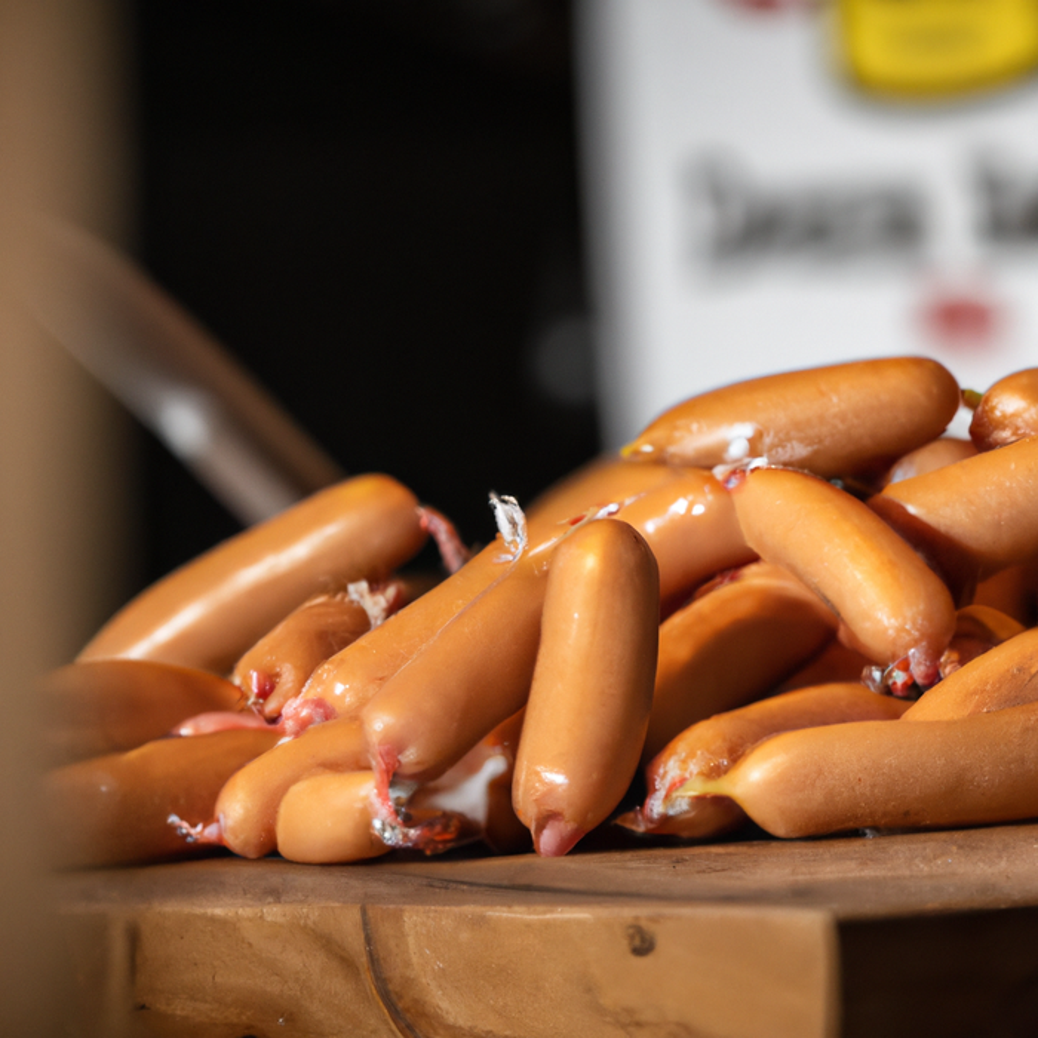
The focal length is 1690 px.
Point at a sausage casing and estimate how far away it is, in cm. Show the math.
Location: (266, 576)
Edges: (82, 659), (417, 501)
Span in pixels = sqrt((417 - 82)**2 + (659 - 501)**2) = 370 px
Actual span ~ 10.8 cm
Depth = focal length * actual span / span in pixels = 1690 * 10.8 / 370 = 49.3 cm
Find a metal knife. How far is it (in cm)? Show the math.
Location: (174, 377)
Edges: (40, 243), (298, 498)
Span in pixels = sqrt((298 - 40)**2 + (498 - 243)**2) = 363 px
Actual span ~ 15.1 cm
Depth = focal length * actual span / span in pixels = 1690 * 15.1 / 363 = 70.3 cm
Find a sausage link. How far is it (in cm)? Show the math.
Location: (510, 630)
Edges: (371, 746), (724, 491)
Span in pixels = sqrt((724 - 371)**2 + (746 - 491)**2) = 435 px
Actual span ~ 10.3 cm
Depth = focal length * actual span / span in pixels = 1690 * 10.3 / 435 = 40.0 cm
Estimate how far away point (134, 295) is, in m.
0.704
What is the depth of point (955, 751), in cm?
39.2
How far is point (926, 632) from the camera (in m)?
0.409
